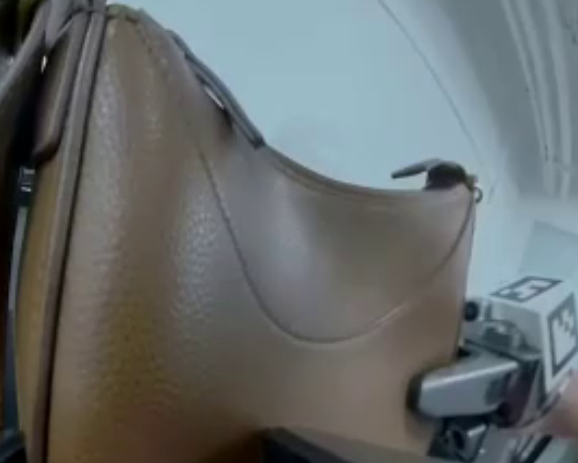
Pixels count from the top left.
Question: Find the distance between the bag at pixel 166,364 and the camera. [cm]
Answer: Approximately 6.4 centimetres

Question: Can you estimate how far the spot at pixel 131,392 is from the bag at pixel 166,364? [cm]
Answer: Approximately 1.0 centimetres

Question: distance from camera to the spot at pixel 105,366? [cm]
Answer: Approximately 5.4 centimetres

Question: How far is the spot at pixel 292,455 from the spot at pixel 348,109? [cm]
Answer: Approximately 147.7 centimetres

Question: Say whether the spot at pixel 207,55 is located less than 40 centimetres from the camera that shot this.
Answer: No

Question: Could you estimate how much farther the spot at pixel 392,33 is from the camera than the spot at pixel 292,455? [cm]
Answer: Approximately 145.9 centimetres

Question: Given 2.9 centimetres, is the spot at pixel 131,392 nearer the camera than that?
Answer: No

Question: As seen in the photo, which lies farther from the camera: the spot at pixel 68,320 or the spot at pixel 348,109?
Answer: The spot at pixel 348,109

